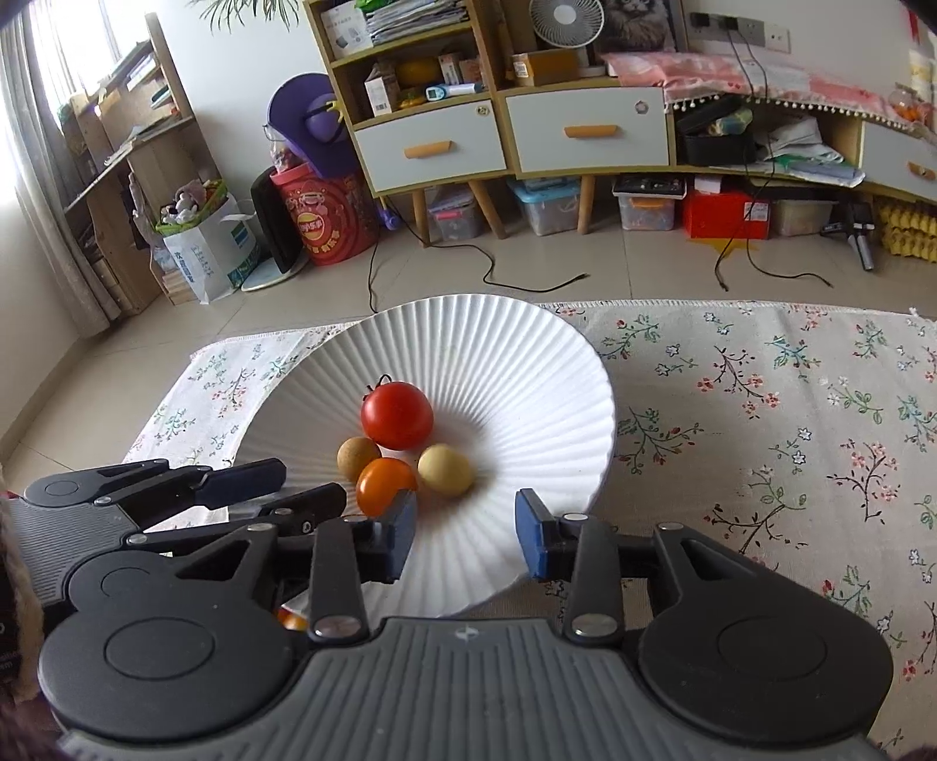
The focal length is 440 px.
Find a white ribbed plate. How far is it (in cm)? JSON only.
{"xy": [519, 392], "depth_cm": 23.8}
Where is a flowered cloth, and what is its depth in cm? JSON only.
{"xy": [776, 429], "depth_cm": 20.4}
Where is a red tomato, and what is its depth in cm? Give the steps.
Position in the image: (395, 410)
Opposite edges: (361, 416), (433, 416)
Size in pixels = 433 − 361 = 72 px
Real size ≈ 4.0 cm
Depth = focal length × real size ÷ size in pixels = 440 × 4.0 ÷ 72 = 24.4 cm
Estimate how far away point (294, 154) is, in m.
1.124
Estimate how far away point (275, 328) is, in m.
1.134
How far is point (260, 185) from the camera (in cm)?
110.0
